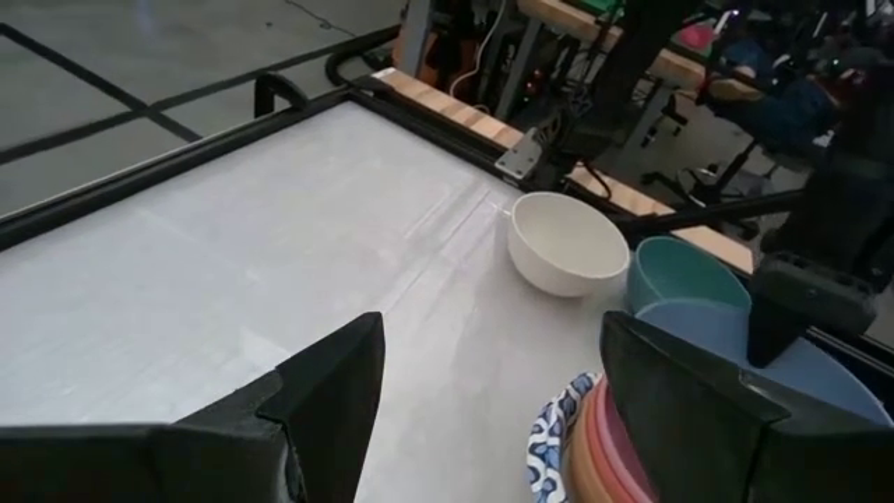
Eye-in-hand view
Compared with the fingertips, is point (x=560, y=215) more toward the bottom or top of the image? top
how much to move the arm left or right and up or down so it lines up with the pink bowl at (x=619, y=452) right 100 mm, then down 166 mm
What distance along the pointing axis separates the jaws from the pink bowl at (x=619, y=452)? 137 mm
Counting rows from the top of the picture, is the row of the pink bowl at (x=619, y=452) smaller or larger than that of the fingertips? larger
